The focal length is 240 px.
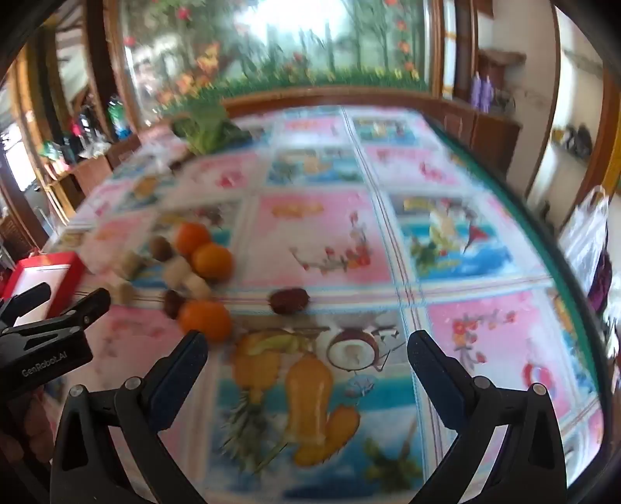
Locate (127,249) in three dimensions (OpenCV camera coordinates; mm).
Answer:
(-232, -16, 244)

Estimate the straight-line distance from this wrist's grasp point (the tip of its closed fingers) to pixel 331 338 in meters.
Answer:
0.035

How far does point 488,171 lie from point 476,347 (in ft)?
1.092

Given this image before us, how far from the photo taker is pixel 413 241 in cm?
21.1

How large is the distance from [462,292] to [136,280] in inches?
12.27

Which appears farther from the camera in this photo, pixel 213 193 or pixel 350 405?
pixel 213 193

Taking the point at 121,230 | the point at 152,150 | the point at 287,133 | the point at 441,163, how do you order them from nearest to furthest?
the point at 121,230, the point at 441,163, the point at 287,133, the point at 152,150

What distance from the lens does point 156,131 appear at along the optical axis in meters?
1.040

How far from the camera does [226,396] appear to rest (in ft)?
0.429

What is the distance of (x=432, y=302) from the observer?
6.53 inches

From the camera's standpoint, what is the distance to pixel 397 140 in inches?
15.36

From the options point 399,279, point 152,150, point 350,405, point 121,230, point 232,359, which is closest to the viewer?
point 350,405

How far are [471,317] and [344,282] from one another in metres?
0.109

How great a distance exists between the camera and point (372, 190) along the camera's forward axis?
0.897 feet

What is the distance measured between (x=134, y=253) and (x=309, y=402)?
0.223 m

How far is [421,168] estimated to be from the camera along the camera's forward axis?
0.312m

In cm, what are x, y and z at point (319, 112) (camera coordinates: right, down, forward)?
(2.8, -35.7, 49.0)

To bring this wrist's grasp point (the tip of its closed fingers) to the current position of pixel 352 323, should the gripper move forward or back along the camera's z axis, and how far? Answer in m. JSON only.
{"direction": "forward", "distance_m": 0.033}

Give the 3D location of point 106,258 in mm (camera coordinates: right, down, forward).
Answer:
(-274, -6, 239)

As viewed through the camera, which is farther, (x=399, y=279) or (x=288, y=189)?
(x=288, y=189)

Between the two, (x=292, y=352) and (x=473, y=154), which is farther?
(x=473, y=154)

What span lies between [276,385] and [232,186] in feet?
0.870

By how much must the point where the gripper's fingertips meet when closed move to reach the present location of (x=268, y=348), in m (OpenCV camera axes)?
(-0.028, 0.023, 0.025)

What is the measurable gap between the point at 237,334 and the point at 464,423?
0.151 meters

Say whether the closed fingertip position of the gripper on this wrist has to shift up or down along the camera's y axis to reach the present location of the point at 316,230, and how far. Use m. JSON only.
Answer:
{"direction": "up", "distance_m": 0.067}

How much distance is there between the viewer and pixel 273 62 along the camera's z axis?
35.42 inches

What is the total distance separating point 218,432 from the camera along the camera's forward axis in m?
0.113
